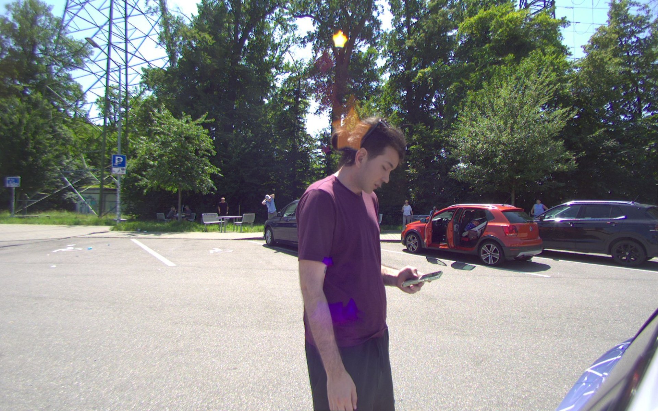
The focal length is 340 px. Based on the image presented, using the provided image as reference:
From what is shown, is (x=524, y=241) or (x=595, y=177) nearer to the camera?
(x=524, y=241)

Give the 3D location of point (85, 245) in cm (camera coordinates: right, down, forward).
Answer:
(-798, 141, 1134)

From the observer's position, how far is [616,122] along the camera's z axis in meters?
20.4

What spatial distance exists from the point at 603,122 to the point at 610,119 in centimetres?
50

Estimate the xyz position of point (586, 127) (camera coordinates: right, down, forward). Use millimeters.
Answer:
(15767, -4263, 20471)

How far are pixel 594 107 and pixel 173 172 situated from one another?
24526 mm

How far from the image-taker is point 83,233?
49.9 ft

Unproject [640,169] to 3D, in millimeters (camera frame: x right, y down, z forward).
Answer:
(19182, -1908, 20698)

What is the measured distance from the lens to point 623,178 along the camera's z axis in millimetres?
19705

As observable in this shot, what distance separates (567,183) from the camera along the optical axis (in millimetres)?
19634

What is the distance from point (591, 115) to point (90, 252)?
2675 centimetres

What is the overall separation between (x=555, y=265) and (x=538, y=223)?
1023 mm

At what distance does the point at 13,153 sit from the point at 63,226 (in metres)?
14.4

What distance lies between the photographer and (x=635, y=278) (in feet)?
22.5

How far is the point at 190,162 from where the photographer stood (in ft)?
58.9

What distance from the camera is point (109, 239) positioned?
13026 mm

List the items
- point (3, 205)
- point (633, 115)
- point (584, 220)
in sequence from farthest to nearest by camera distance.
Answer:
point (3, 205)
point (633, 115)
point (584, 220)

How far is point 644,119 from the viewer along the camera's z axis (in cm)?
2251

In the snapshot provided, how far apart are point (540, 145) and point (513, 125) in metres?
2.19

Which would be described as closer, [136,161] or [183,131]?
[183,131]

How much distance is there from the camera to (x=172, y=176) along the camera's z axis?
17999 mm

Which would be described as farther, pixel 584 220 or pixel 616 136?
pixel 616 136

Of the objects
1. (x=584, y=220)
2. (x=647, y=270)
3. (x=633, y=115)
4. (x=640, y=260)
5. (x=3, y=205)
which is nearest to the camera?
(x=647, y=270)
